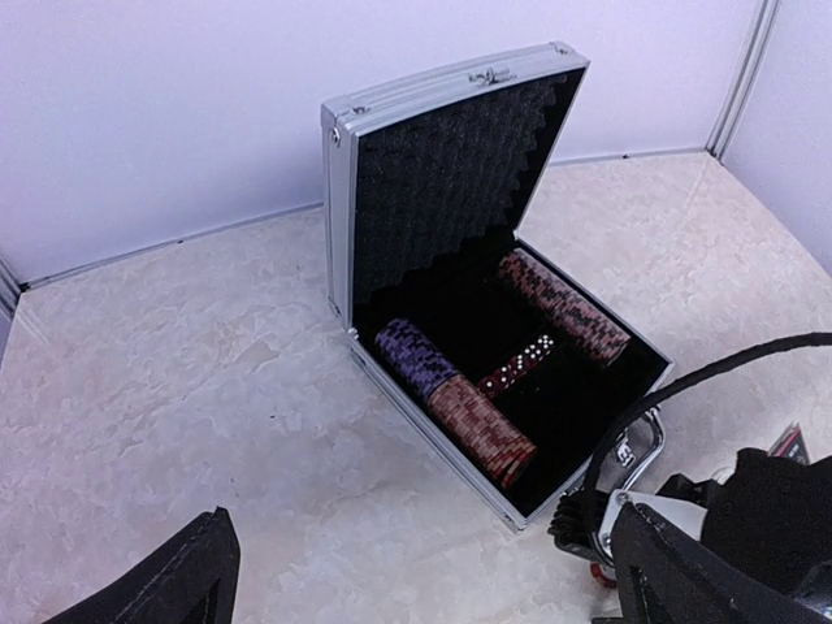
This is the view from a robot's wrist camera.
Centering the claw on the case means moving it 0.013 metres to the right and 0.052 metres up.
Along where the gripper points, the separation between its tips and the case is 0.244 metres.
